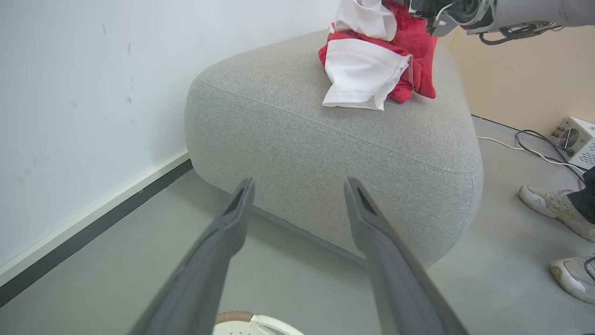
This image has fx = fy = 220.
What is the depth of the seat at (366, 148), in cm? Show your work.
Actual size ≈ 50.9 cm
Edges: (184, 124), (482, 164)
Size in pixels = sqrt((482 - 184)^2 + (164 - 124)^2) = 301 px
Distance = focal length * actual size / size in pixels = 220 * 50.9 / 301 = 37.2 cm
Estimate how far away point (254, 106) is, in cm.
36.5
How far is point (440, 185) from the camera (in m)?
0.313
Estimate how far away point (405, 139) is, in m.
0.324
